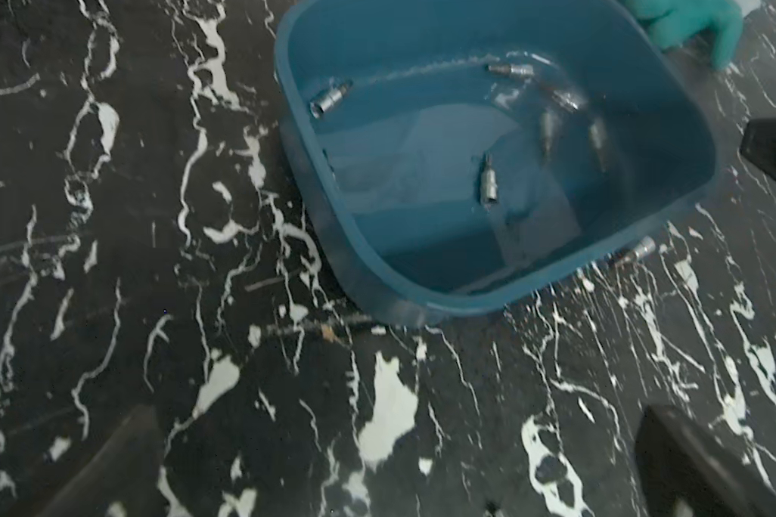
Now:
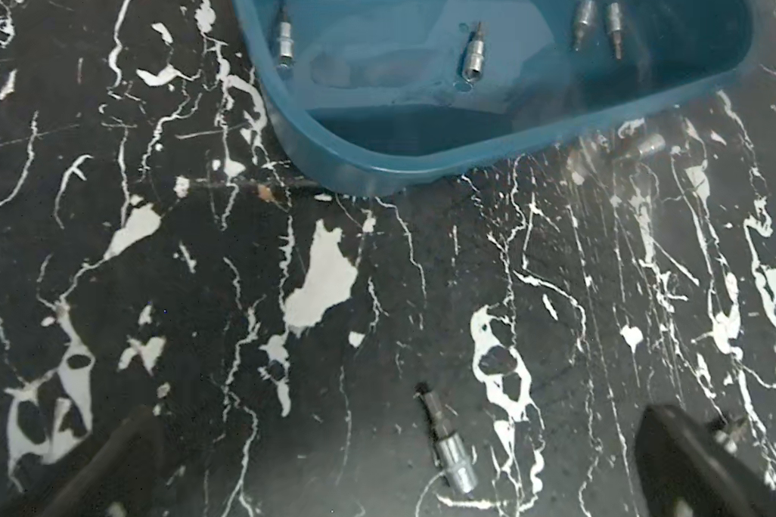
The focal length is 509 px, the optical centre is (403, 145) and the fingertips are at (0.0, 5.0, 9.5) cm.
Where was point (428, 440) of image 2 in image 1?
out of view
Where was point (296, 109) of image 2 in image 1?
[371, 257]
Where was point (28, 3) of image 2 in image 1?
[102, 177]
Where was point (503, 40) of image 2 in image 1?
[509, 168]
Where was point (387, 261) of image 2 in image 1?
[442, 385]
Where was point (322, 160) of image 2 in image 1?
[379, 297]
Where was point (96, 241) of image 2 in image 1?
[184, 400]
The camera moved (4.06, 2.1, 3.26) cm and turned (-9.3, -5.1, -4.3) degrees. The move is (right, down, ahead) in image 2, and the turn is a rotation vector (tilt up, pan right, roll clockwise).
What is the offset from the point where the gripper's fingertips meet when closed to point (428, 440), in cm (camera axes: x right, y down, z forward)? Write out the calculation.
In image 1: out of view, so can't triangulate
Estimated depth ≈ 19.7 cm
Right of the camera ≈ 1.0 cm
Down from the camera ≈ 10.7 cm
Offset = (right, down, depth) − fingertips = (1.0, 10.7, 19.7) − (0.0, 5.0, 9.5) = (1.0, 5.7, 10.2) cm
Between the fingers? no
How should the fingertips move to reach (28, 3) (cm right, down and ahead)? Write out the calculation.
In image 1: (102, 177)
Lens distortion: small
Without the rotation = (102, 177) rotated by (9.3, 5.1, 4.3) degrees = (160, 74)
Shift in x = 160 − 28 = 132 px
Pixels from centre = 160 − 403 = -243 px
Depth = (focal length × move right − pixels from centre × move ahead) ÷ shift = (509 × 4.06 − (-243) × 3.26) ÷ 132 = (2066.54 − (-792.18)) ÷ 132 = 2858.72 ÷ 132 = 21.7 cm
Right of the camera ≈ -16.0 cm
Down from the camera ≈ -5.7 cm
Offset = (right, down, depth) − fingertips = (-16.0, -5.7, 21.7) − (0.0, 5.0, 9.5) = (-16.0, -10.7, 12.2) cm
Between the fingers? no
